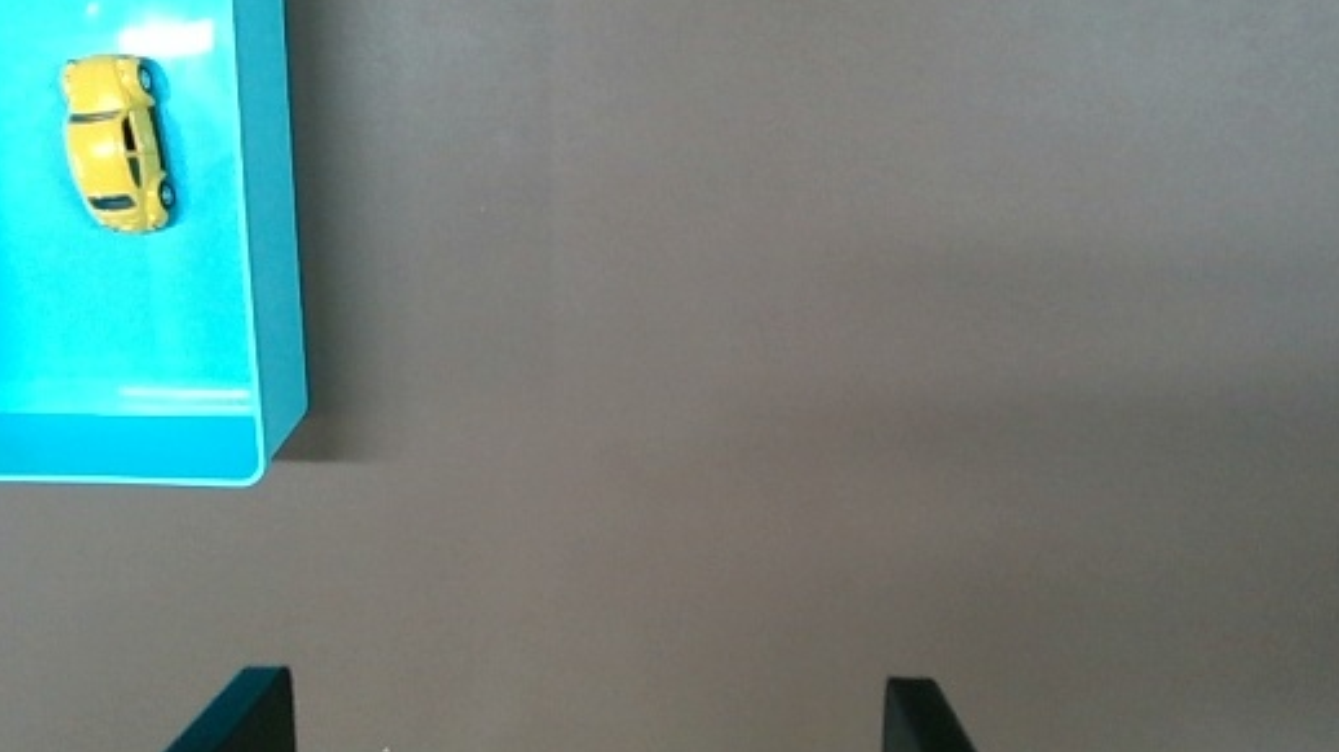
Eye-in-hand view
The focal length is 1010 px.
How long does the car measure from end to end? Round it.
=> About 0.10 meters
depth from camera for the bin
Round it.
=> About 0.59 meters
